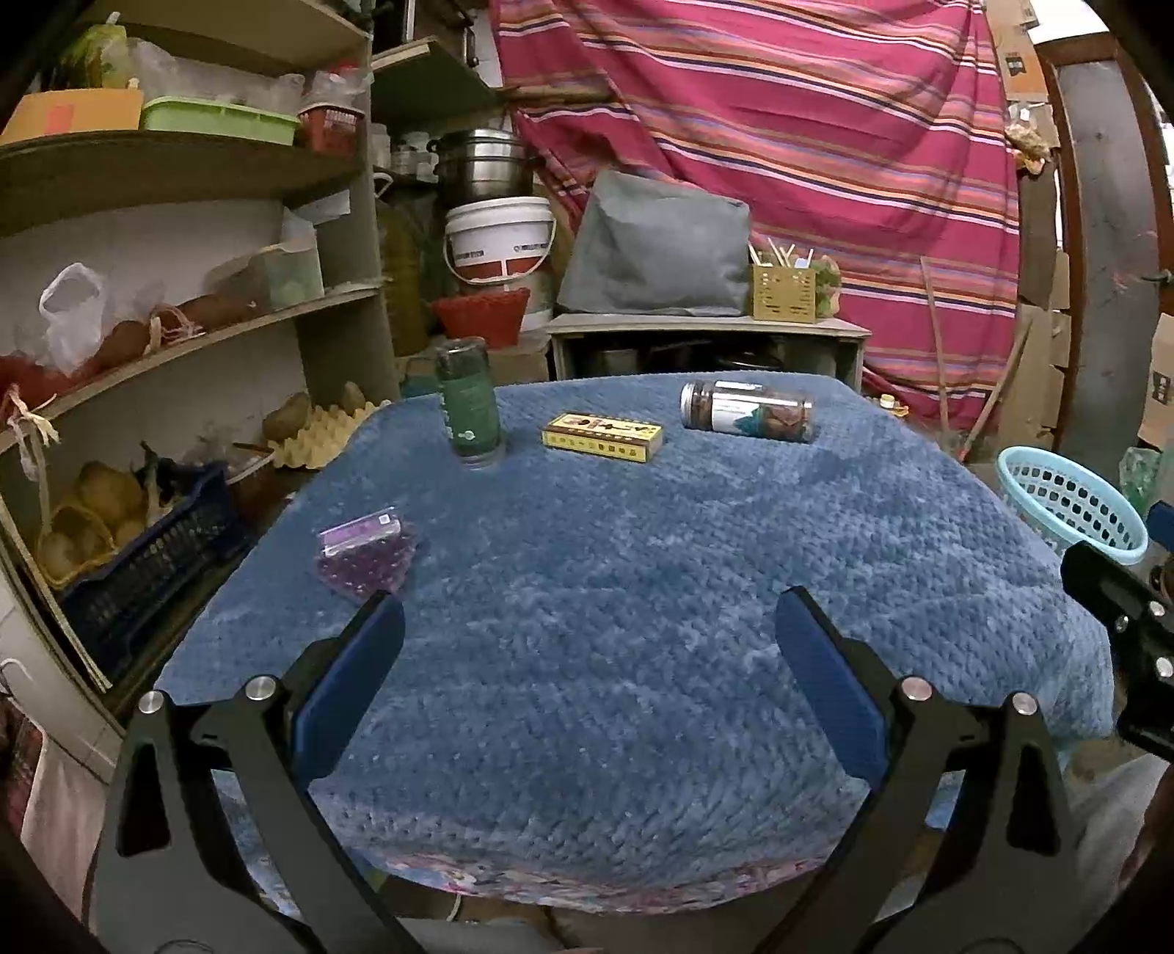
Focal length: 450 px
Operator: How far should the jaws open to grab the green-labelled jar? [cm]
Robot: around 5.3 cm
Operator: How do the blue cloth and the yellow box at [596, 435] compare, which is closer to the camera?
Robot: the blue cloth
Operator: Say the depth of the green-labelled jar. [cm]
Robot: around 41.8 cm
